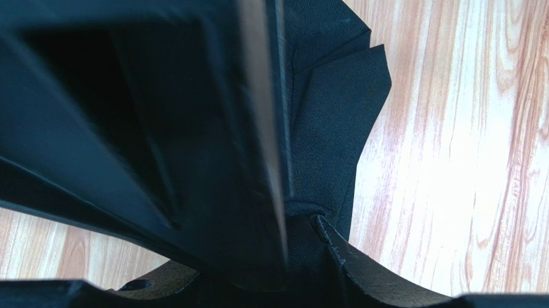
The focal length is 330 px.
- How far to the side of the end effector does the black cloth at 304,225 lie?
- right by 1.4 centimeters
